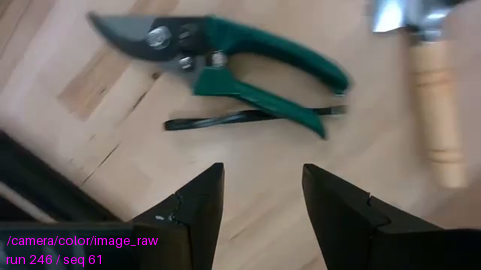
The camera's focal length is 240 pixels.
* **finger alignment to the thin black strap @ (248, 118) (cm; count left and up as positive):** (0.6, 1.1)
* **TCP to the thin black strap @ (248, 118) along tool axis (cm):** 6.3
